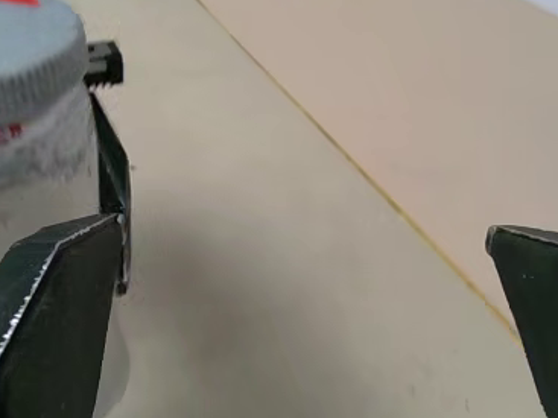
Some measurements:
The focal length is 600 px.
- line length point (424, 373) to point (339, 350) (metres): 0.044
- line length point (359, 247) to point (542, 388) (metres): 0.284
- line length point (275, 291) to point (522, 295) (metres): 0.248
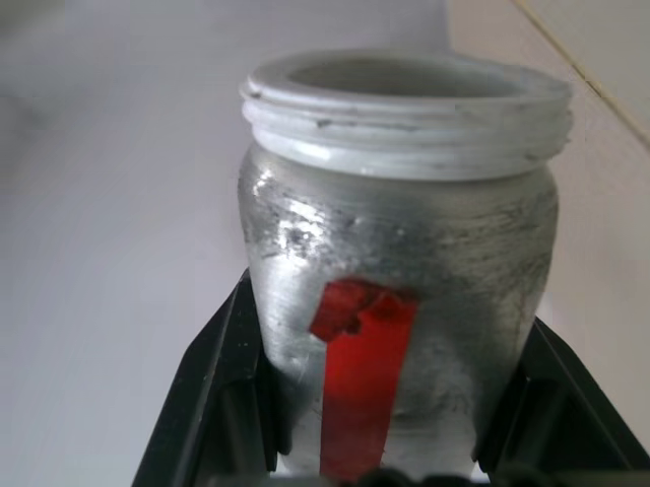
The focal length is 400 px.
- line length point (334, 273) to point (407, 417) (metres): 0.025
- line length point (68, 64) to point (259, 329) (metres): 0.996
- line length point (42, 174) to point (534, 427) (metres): 0.987
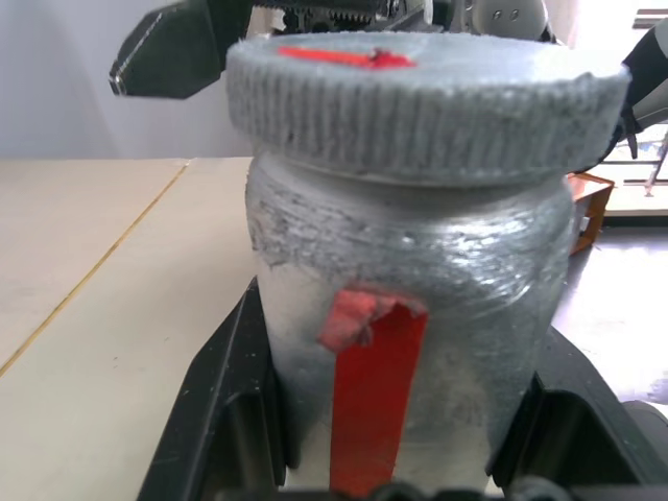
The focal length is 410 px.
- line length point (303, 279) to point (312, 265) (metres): 0.002
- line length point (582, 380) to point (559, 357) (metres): 0.005
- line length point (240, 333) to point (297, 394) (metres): 0.014
